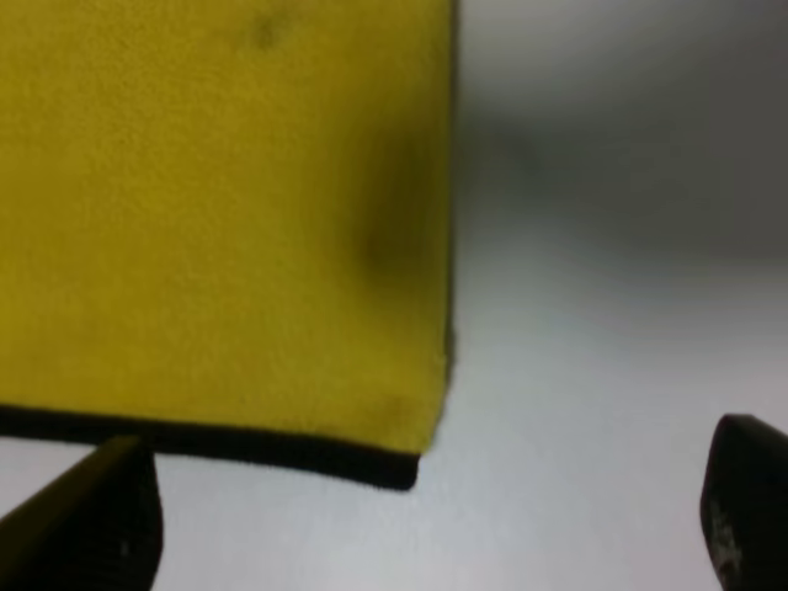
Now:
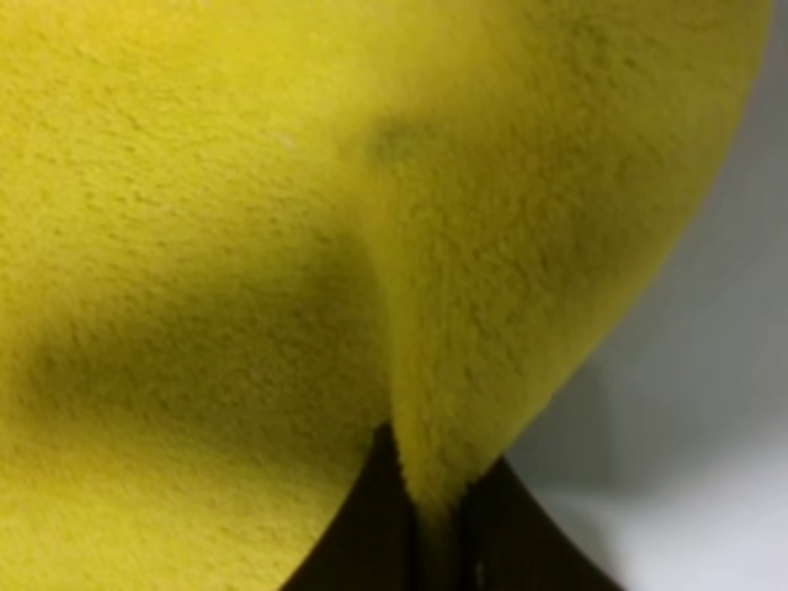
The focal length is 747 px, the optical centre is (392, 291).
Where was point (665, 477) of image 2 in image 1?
[535, 177]
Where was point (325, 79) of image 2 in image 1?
out of view
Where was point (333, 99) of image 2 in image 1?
out of view
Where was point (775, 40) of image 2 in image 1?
out of view
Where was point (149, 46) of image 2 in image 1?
out of view
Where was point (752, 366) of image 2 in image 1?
[580, 98]
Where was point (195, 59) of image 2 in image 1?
out of view
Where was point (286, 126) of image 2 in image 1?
out of view
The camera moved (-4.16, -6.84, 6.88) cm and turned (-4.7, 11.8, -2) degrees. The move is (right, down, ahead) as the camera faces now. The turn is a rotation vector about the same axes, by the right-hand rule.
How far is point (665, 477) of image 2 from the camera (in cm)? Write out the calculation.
Same point in image 1: (535, 177)
Lens distortion: small
Without the rotation = (535, 177) rotated by (4.7, -11.8, 2) degrees = (385, 118)
Disparity in y = 118 - 477 = -359 px
Pixels from centre = 118 - 291 = -173 px
Depth = (focal length * move down - pixels from centre * move ahead) / disparity = (747 * (-6.84) - (-173) * 6.88) / (-359) = (-5109.48 - (-1190.24)) / (-359) = -3919.24 / (-359) = 10.9 cm
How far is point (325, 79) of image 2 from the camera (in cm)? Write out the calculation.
Same point in image 1: out of view, so can't triangulate
Depth by eye ≈ 10.1 cm
